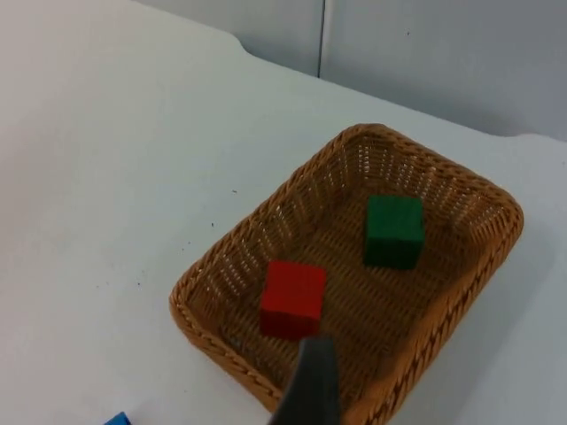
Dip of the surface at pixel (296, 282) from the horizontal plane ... 0°
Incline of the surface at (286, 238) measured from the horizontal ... 65°
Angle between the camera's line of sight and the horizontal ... 52°
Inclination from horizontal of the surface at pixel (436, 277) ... 2°
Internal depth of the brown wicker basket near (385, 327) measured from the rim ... 5.6 cm
